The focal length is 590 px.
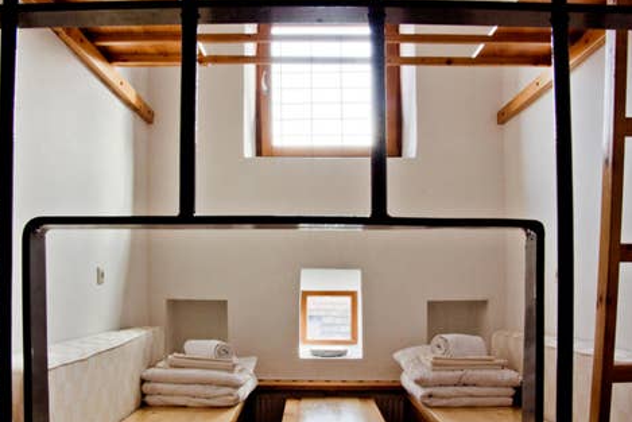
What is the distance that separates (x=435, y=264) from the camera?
362 centimetres

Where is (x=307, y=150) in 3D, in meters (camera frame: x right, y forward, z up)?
(-0.05, 3.78, 0.39)

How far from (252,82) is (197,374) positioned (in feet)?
6.25

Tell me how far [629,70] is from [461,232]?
1.58 m

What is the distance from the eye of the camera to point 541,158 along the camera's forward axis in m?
3.16

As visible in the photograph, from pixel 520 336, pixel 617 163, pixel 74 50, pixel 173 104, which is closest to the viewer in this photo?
pixel 617 163

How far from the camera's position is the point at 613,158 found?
1.42 m

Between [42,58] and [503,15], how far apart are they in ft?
6.78

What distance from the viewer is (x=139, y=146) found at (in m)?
3.52

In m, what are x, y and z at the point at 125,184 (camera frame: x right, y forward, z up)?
(-1.07, 3.28, 0.15)

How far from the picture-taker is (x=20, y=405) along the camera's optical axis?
1685 mm

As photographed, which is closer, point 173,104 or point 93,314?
point 93,314

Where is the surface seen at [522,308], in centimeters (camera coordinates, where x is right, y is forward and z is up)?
(116, 334, -55)

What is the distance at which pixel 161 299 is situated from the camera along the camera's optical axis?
3580 millimetres

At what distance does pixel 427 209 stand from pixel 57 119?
218 centimetres

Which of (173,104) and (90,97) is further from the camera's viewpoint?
(173,104)

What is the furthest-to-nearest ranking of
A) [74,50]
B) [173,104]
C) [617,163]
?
[173,104]
[74,50]
[617,163]

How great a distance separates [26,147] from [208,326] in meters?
1.91

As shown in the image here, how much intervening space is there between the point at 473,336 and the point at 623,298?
1.24 m

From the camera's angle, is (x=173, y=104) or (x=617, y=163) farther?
(x=173, y=104)

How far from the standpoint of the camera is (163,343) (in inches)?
137

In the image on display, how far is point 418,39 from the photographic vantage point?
2.67m

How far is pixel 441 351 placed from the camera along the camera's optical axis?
318 centimetres
